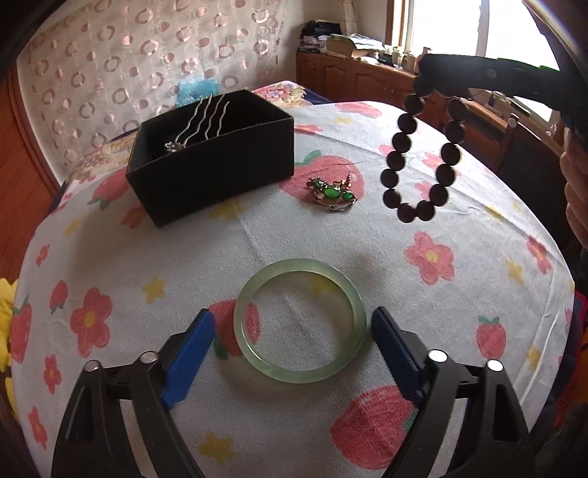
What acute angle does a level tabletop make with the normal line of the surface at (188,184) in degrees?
1
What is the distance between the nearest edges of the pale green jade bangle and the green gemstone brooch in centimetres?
5
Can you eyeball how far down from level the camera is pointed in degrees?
52
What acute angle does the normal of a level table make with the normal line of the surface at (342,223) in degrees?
0
